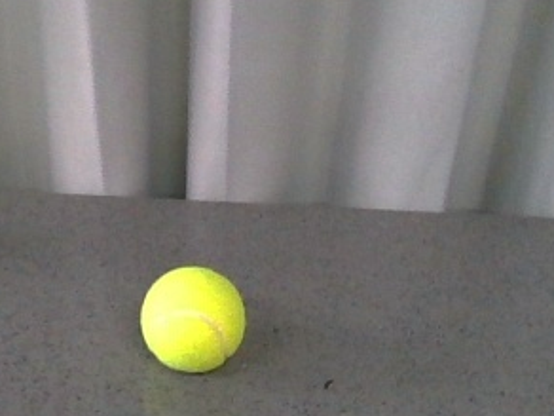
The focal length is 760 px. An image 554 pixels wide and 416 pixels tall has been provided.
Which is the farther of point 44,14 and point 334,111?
point 334,111

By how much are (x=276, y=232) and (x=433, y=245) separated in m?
0.132

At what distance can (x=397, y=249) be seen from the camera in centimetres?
64.9

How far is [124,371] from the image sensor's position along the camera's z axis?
0.492 meters

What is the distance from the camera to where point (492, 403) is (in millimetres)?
501

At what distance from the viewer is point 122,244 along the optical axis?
625 mm

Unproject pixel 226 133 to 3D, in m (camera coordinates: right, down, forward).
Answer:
(-0.044, -0.064, 0.653)

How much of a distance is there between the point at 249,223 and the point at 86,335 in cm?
20.0

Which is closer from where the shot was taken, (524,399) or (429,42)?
(524,399)

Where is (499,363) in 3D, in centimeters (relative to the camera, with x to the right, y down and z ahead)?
(14.8, 10.5, 53.5)

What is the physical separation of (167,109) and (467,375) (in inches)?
13.31

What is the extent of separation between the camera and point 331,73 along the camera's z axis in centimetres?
66.7

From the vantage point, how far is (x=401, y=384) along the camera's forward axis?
50.8 centimetres

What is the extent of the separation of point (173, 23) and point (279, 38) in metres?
0.091

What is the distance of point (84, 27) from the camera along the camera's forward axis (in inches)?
23.45

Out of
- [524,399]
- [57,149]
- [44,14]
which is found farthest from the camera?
[57,149]

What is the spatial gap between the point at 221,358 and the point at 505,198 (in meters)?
0.383

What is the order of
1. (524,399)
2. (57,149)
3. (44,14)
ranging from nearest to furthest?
(524,399)
(44,14)
(57,149)

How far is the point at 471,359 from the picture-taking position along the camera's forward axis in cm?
53.6

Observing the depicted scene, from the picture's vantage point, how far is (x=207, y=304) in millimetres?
469

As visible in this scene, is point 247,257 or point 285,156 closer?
point 247,257

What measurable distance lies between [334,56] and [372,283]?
198 mm

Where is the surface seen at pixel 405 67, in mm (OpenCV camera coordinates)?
(104, -116, 643)
